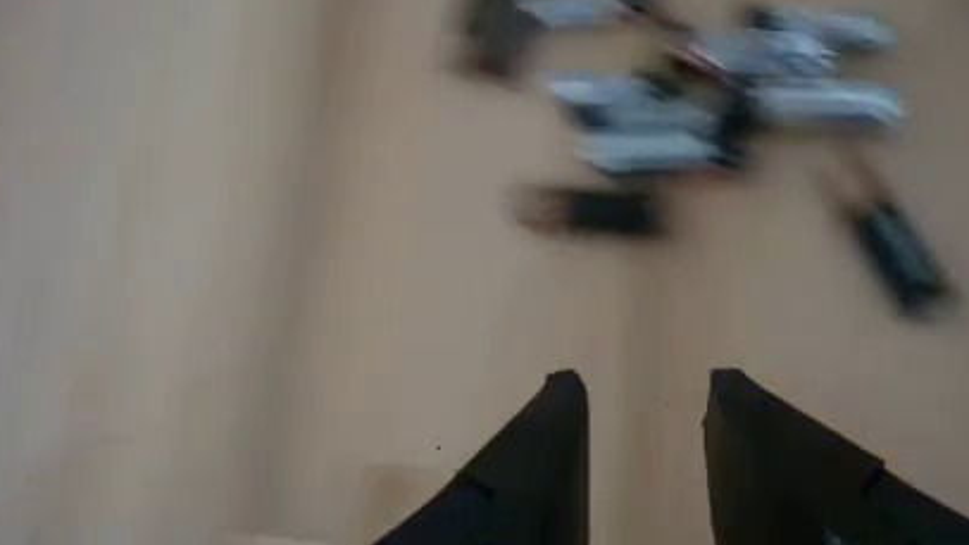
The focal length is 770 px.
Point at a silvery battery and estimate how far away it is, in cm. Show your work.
Location: (805, 105)
Edges: (755, 103), (903, 107)
Span in the image = √((903 - 755)² + (107 - 103)²) = 148 px
Actual span ≈ 4.2 cm
Depth = focal length · actual span / span in the image = 770 · 4.2 / 148 = 21.9 cm
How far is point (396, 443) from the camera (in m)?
0.250
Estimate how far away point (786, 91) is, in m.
0.224
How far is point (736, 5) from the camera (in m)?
0.247
